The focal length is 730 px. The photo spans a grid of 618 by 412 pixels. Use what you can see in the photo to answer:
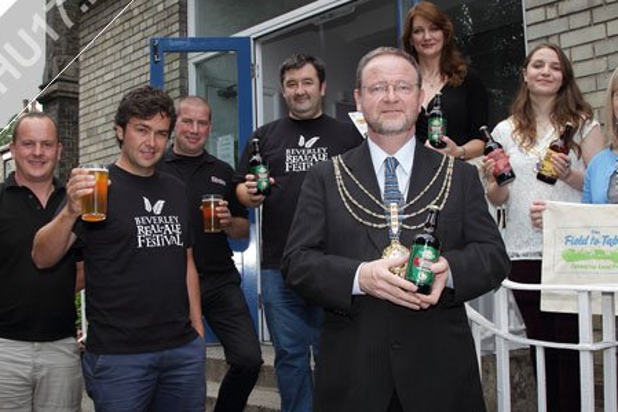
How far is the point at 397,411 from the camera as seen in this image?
6.80 ft

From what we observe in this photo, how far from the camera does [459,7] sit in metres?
5.99

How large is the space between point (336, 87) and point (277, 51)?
0.84 m

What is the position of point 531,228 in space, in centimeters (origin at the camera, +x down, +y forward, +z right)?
(10, 328, 101)

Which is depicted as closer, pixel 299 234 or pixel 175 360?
pixel 299 234

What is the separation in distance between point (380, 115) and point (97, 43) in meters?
7.29

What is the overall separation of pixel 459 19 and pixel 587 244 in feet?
12.1

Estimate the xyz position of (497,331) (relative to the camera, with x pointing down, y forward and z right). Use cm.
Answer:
(50, 289, 75)

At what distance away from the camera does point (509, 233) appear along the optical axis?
11.1 ft

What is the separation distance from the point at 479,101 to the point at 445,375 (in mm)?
1919

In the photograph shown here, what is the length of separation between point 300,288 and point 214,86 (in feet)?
17.2

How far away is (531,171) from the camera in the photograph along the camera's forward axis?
330 centimetres

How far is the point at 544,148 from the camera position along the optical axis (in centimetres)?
330

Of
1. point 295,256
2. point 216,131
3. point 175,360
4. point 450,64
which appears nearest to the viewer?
point 295,256

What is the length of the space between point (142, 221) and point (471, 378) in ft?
5.12

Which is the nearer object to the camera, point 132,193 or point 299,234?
point 299,234

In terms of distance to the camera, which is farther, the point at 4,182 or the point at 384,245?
the point at 4,182

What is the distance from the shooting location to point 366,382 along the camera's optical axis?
80.4 inches

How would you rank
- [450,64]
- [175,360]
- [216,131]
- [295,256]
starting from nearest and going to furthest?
[295,256] < [175,360] < [450,64] < [216,131]

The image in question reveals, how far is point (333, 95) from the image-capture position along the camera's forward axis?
7.63 metres

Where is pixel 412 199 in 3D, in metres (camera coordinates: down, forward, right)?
(-0.02, 2.17, 0.31)

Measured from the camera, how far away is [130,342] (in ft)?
9.69

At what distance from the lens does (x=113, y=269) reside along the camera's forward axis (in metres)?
2.99
